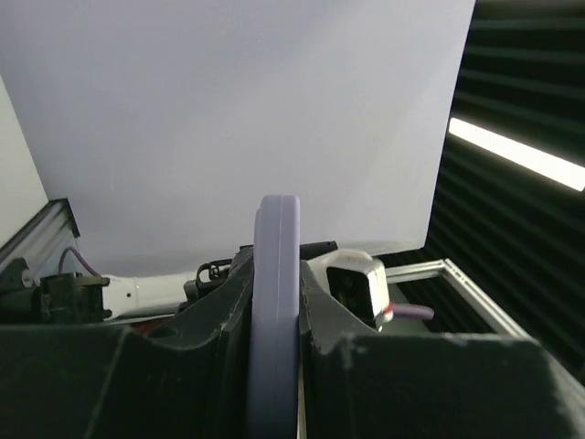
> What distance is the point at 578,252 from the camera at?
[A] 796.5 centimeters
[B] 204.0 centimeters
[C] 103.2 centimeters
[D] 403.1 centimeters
B
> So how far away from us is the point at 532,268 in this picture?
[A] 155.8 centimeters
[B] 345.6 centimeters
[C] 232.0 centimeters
C
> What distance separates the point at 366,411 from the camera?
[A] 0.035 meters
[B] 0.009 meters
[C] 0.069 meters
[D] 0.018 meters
A
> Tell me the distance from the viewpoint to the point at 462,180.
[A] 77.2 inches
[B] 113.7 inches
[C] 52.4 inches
B
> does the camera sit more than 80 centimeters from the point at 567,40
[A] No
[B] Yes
B
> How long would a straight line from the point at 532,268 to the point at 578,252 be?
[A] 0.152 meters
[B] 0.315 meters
B
